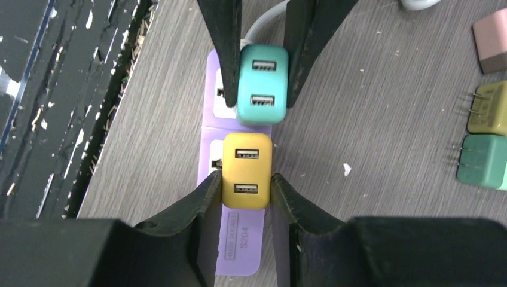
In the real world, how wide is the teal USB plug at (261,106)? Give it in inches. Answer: 1 inch
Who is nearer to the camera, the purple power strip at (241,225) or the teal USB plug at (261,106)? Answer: the teal USB plug
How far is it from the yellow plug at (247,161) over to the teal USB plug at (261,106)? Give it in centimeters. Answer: 3 centimeters
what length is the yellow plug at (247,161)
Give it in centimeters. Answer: 4 centimeters
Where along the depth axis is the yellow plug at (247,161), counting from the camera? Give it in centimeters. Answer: 13 centimeters
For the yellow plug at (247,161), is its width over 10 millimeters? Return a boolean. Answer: true
